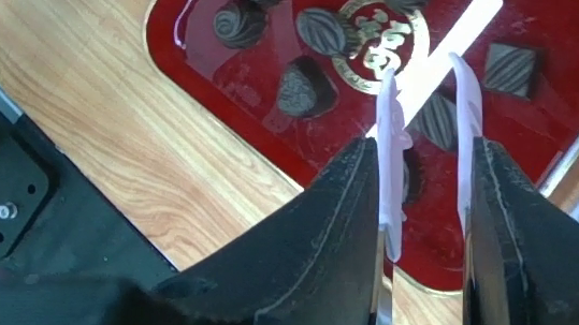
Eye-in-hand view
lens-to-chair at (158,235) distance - Chair not found.
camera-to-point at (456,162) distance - 34.9 cm.
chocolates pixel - (321,29)
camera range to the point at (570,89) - 31.9 cm.
